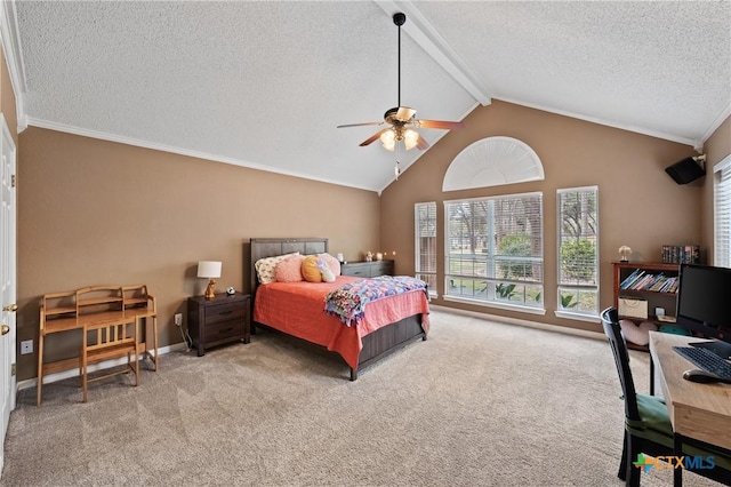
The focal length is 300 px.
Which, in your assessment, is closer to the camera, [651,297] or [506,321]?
[651,297]

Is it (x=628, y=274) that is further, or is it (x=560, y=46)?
(x=628, y=274)

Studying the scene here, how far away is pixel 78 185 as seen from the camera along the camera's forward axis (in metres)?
3.06

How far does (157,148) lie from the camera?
3.58 metres

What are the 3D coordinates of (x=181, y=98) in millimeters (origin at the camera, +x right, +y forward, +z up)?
(-1946, 3139, 1524)

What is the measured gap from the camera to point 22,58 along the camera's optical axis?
2.35m

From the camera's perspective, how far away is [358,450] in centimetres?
198

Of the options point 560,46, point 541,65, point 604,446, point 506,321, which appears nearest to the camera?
point 604,446

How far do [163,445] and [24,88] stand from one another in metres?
3.19

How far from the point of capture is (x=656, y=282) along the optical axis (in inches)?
140

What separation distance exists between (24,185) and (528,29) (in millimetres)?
4782

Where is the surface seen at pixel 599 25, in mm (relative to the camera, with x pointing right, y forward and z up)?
(1723, 2195, 1605)

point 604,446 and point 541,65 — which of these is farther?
point 541,65

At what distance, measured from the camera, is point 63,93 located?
107 inches

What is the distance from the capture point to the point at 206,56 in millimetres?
2785

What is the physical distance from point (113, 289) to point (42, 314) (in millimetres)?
678

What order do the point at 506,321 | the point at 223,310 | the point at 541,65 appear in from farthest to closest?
the point at 506,321 > the point at 223,310 > the point at 541,65

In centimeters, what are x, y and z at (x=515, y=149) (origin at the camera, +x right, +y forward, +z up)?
(242, 479, 152)

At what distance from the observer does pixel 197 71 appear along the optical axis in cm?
290

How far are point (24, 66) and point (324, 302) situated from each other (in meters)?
3.25

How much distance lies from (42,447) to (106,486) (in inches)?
29.8

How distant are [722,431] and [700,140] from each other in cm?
382

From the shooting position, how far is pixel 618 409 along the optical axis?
2.40 m
